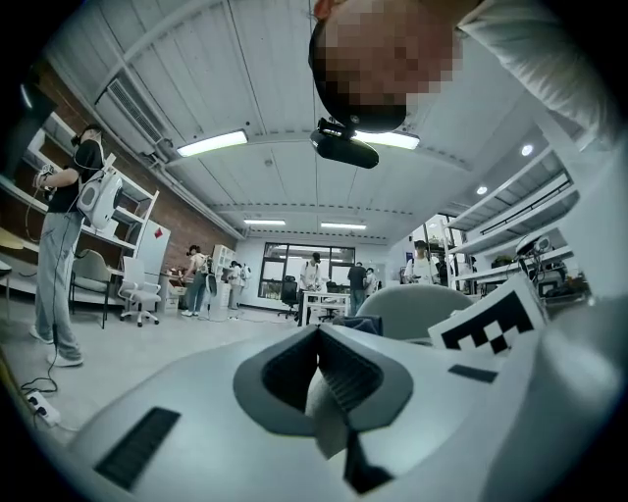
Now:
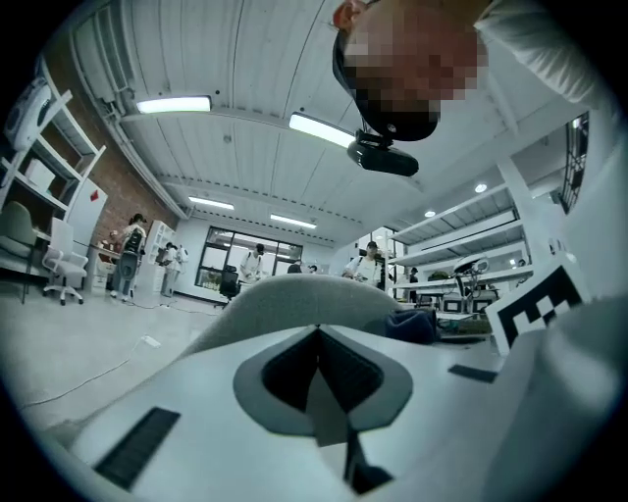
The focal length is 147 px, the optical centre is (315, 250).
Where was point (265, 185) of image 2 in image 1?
[311, 197]
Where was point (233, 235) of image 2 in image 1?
[287, 247]
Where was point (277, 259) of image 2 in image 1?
[331, 264]
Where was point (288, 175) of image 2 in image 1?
[331, 182]
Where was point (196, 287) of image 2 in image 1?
[260, 299]
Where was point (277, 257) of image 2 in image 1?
[331, 262]
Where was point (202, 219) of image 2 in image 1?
[258, 237]
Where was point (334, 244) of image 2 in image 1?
[387, 241]
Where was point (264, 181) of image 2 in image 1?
[309, 193]
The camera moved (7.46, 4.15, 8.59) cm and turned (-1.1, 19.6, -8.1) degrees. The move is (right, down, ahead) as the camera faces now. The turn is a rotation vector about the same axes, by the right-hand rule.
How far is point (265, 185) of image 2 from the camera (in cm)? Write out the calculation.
Match in image 1: (311, 197)
Lens distortion: small
Corrected for the turn = (311, 197) rotated by (1.1, -19.6, 8.1) degrees = (267, 187)
Parallax in x = 267 - 265 = 2 px, too small to triangulate
Depth by eye: about 300.0 cm
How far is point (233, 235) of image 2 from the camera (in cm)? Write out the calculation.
Match in image 1: (287, 247)
Lens distortion: too large to triangulate
Depth by eye: about 452.8 cm
